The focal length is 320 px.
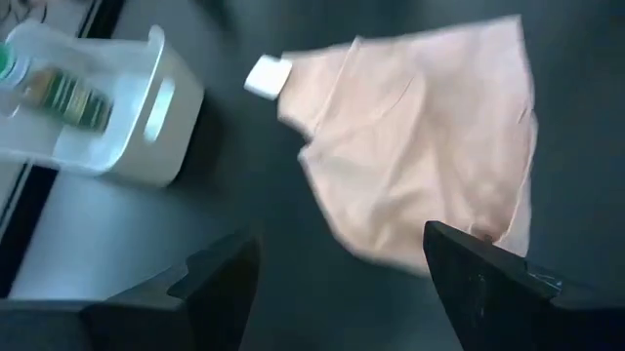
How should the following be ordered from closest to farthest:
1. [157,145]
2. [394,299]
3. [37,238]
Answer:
[394,299] < [157,145] < [37,238]

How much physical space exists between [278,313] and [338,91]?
0.209 m

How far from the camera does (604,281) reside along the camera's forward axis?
22.8 centimetres

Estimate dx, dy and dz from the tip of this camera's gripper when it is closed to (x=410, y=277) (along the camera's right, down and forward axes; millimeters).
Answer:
(68, 62, 148)

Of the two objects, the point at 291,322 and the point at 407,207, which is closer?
the point at 407,207

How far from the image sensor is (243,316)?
8.8cm

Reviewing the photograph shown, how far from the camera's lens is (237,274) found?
3.23 inches

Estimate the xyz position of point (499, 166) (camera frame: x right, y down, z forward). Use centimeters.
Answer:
(15.0, -1.0, 25.5)

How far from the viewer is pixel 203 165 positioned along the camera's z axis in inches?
12.95

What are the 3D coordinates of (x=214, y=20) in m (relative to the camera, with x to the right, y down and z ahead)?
(-0.121, -0.190, 0.378)

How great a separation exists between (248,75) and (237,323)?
30.5 cm

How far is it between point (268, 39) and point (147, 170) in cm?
19.0

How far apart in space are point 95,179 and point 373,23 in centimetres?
35.1

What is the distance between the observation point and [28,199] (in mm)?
356

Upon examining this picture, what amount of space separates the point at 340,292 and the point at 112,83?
0.359 m

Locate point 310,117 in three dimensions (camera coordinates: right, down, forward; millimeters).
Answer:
(-5, -59, 305)

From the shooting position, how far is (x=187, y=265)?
7.2 centimetres

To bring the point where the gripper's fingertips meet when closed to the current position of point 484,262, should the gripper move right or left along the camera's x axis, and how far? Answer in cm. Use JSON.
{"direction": "right", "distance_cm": 2.9}

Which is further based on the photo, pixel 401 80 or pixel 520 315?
pixel 401 80

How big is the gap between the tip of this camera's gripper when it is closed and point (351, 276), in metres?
0.172

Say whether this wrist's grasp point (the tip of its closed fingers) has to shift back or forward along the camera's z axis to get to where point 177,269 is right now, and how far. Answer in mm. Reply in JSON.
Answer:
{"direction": "back", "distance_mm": 39}

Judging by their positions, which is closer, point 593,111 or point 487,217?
point 487,217

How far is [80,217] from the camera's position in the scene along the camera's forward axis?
34.6 centimetres

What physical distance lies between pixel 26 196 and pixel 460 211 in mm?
452

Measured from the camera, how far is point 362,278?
0.872 feet

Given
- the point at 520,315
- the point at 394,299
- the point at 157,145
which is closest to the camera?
the point at 520,315

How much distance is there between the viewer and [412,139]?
250 mm
